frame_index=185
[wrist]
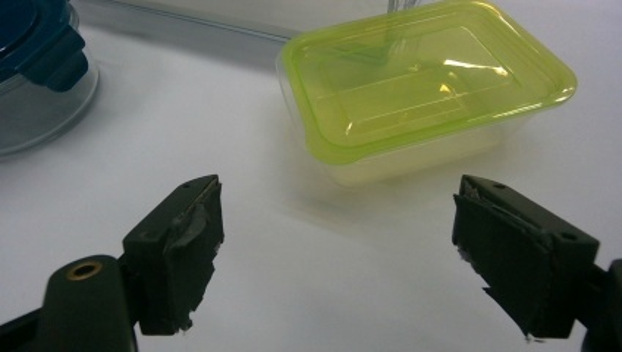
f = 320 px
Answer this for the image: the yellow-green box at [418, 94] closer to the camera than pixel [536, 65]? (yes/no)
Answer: No
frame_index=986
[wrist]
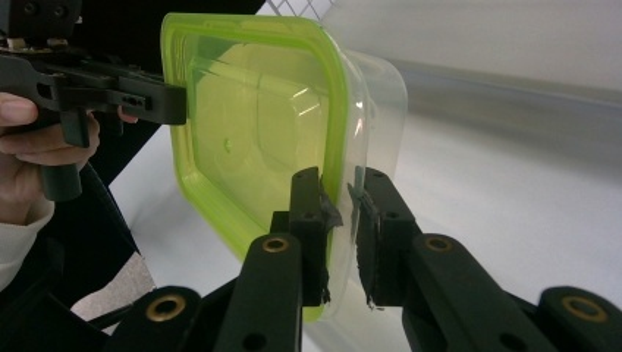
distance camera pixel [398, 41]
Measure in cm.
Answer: Roughly 28.6 cm
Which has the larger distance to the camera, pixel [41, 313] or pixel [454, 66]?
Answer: Pixel [41, 313]
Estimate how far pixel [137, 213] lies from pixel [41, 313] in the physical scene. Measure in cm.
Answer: Roughly 15.3 cm
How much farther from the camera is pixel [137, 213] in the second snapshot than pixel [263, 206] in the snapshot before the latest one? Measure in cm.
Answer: 19.9 cm
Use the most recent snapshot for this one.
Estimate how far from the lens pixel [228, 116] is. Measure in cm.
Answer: Roughly 18.2 cm
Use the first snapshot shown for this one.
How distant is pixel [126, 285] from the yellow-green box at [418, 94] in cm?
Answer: Roughly 22.3 cm
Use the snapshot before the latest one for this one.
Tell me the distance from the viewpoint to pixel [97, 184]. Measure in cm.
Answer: Roughly 22.5 cm
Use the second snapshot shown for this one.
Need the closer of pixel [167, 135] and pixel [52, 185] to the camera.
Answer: Pixel [52, 185]
